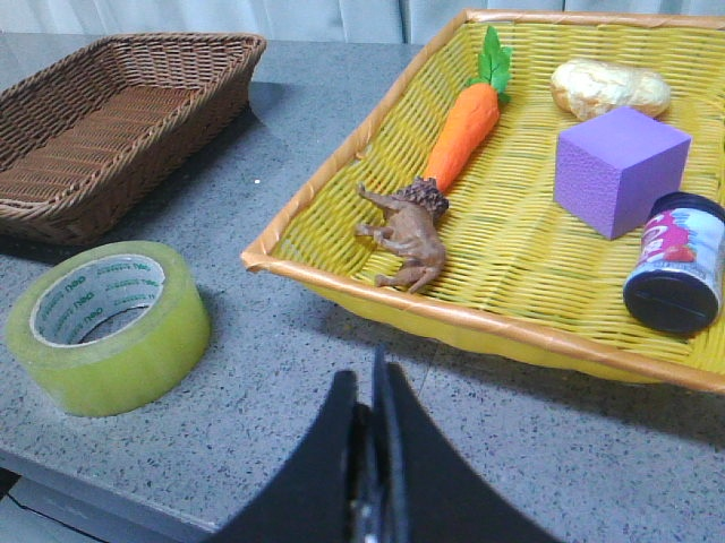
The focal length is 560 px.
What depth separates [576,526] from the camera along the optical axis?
26.0 centimetres

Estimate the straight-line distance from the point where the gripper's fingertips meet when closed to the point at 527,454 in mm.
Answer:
205

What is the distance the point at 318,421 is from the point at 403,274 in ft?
0.935

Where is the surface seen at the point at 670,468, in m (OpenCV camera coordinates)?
(0.152, 0.103, 0.275)

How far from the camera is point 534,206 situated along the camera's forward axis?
43.7 cm

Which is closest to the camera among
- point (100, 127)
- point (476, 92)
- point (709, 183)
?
point (709, 183)

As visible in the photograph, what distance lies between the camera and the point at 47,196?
0.528 m

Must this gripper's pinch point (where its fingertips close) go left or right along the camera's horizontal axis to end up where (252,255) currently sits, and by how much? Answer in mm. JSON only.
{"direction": "left", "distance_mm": 67}

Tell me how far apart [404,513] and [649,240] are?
32.1cm

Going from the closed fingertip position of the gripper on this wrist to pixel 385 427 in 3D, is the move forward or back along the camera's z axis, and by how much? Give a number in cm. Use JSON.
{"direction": "back", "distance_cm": 2.8}

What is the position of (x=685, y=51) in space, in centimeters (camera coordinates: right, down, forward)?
(28.9, -18.3, 49.7)

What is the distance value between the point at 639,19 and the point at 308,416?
1.486 ft

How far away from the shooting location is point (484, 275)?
383 mm

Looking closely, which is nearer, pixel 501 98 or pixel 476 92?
pixel 476 92

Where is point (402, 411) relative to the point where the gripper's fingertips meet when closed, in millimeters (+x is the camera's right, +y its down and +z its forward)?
(4, -7, -25)

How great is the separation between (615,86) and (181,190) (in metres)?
0.390

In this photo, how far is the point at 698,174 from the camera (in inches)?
17.01

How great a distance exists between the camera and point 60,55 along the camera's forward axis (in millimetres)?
868

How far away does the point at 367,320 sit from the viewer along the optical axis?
1.225 feet

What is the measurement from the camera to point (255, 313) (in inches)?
15.46

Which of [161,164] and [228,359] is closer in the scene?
[228,359]

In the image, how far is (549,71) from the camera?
1.792ft

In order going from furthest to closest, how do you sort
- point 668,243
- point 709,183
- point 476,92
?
1. point 476,92
2. point 709,183
3. point 668,243

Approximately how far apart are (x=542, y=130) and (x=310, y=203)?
0.818 ft

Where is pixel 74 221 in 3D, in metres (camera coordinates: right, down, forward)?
(-0.222, -0.029, 0.439)

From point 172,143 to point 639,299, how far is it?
40.1cm

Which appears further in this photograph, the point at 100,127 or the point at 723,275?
the point at 100,127
